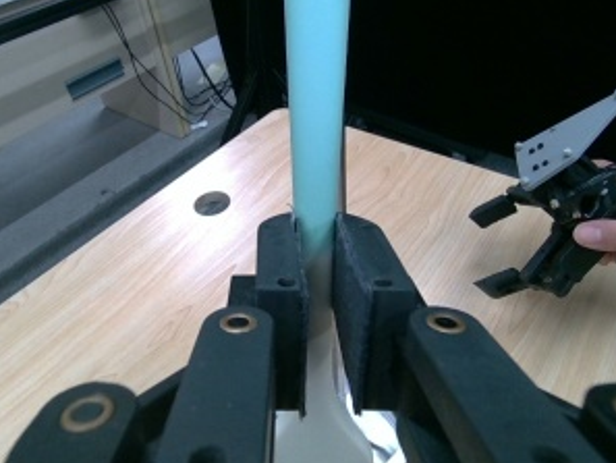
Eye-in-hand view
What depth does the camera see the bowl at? I can't answer that: there isn't a bowl in the photo.
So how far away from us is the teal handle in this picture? 8.3 centimetres
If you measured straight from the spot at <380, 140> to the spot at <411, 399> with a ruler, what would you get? 62.6 centimetres
